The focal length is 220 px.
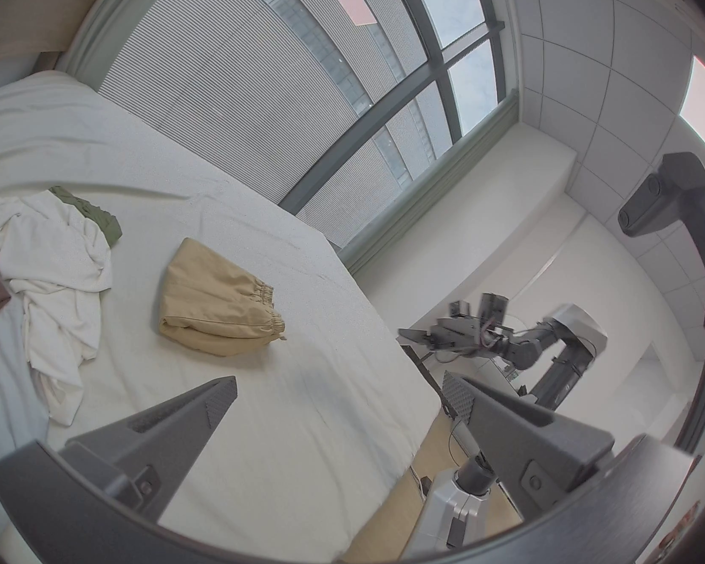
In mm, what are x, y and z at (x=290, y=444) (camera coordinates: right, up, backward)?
(-102, -283, -324)

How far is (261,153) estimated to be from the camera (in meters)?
1.154

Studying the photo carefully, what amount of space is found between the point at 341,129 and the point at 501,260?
2141mm

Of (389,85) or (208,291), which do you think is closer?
(208,291)

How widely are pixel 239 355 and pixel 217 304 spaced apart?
10.7 centimetres

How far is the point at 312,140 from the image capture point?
4.182 ft

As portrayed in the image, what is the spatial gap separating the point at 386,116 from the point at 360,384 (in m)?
1.565

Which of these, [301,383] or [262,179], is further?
[262,179]

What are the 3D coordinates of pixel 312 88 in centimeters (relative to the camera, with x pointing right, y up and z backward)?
(-21.7, 114.1, -100.7)

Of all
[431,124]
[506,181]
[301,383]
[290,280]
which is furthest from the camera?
[506,181]

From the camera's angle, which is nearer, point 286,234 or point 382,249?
point 286,234

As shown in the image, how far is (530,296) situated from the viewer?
2170 mm

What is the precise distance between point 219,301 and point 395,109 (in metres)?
1.598

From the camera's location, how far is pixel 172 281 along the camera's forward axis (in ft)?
1.033

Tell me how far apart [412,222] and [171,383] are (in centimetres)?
221.0

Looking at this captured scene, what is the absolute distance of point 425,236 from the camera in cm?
212.6

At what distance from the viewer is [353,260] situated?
2.050 metres

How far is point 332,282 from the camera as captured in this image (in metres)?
1.107

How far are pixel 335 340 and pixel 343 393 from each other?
195 mm

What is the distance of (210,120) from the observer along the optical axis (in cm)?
83.5

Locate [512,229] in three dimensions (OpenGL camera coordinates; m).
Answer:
(1.514, 0.473, -1.795)

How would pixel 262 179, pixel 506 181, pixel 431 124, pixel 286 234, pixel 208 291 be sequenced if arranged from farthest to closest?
1. pixel 506 181
2. pixel 431 124
3. pixel 262 179
4. pixel 286 234
5. pixel 208 291

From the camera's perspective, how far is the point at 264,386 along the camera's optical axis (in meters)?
0.374
